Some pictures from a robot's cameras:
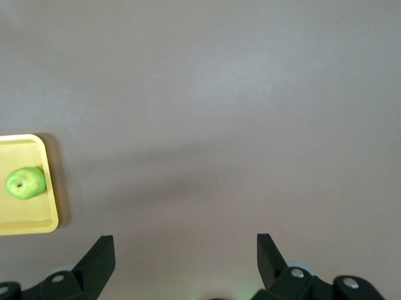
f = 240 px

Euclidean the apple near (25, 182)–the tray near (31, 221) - 14.1 centimetres
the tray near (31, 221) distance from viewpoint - 66.2 centimetres
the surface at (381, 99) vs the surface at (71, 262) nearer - the surface at (381, 99)
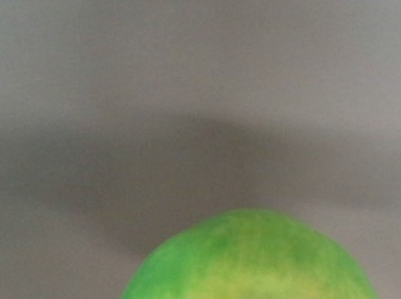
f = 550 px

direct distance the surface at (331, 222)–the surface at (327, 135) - 4.6 centimetres
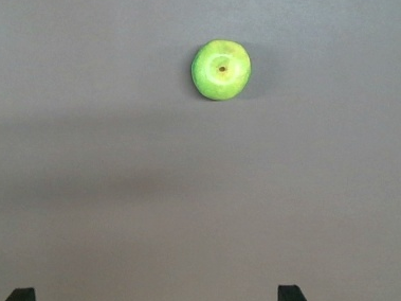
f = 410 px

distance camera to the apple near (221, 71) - 52.9 centimetres
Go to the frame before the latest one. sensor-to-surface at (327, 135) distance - 24.3 centimetres
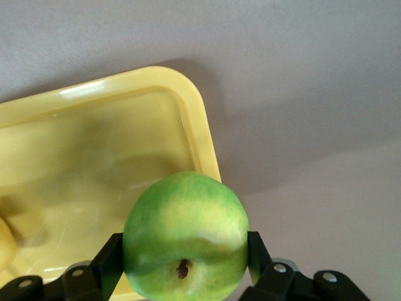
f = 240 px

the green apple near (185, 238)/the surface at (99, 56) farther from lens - the surface at (99, 56)
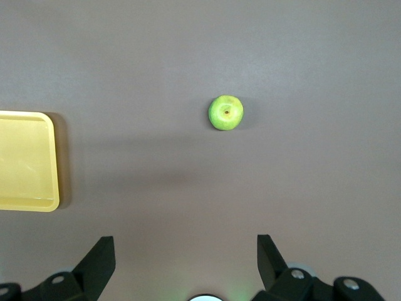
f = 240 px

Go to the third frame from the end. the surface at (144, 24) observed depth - 58.3 centimetres
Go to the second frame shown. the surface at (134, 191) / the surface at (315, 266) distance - 15.3 centimetres
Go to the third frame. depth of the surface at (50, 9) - 57.9 centimetres
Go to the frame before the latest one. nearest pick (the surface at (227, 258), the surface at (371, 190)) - the surface at (227, 258)
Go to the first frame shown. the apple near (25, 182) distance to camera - 59.2 centimetres
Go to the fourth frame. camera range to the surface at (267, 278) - 10.1 centimetres
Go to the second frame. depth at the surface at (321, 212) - 25.9 centimetres
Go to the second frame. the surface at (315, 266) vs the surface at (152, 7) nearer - the surface at (315, 266)
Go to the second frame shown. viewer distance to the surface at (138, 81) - 25.4 centimetres
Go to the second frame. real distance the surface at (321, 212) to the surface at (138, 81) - 10.6 centimetres
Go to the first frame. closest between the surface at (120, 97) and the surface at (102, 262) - the surface at (102, 262)
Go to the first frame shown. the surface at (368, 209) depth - 63.0 centimetres
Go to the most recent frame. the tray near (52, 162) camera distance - 61.5 centimetres
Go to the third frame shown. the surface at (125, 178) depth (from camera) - 63.7 centimetres
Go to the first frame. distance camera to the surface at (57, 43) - 58.5 centimetres
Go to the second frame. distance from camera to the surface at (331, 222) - 26.0 centimetres
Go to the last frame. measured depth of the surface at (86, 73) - 59.8 centimetres
